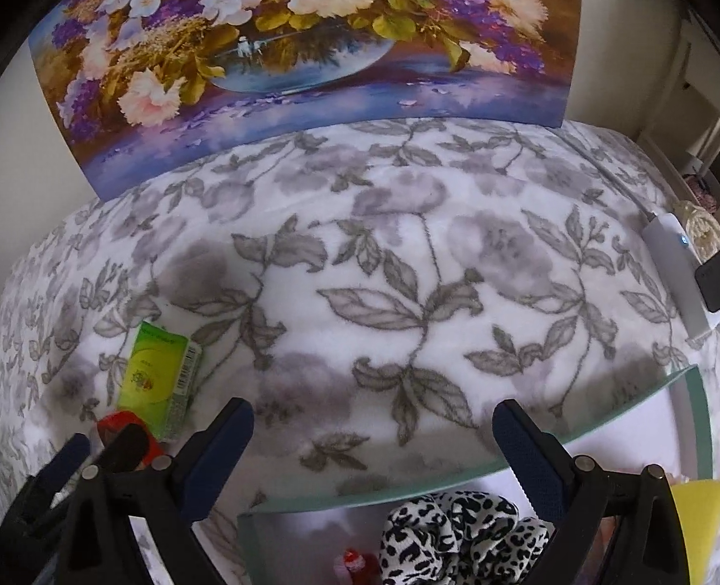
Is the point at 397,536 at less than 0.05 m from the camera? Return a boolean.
false
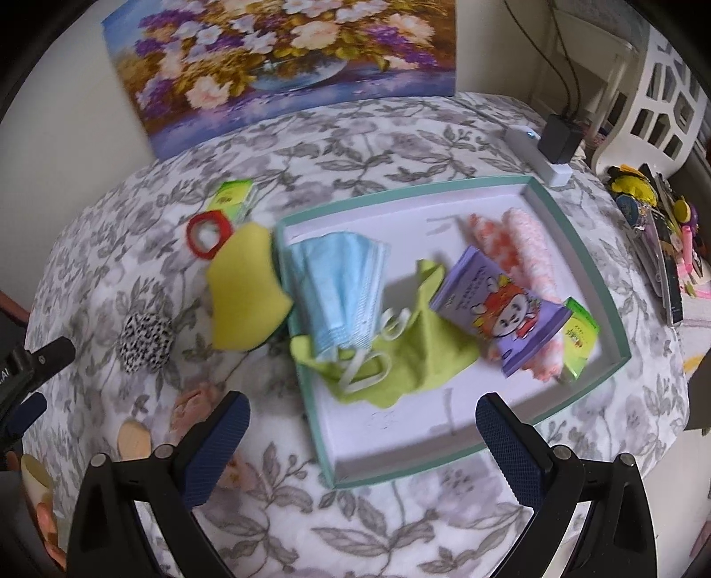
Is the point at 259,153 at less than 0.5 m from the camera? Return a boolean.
true
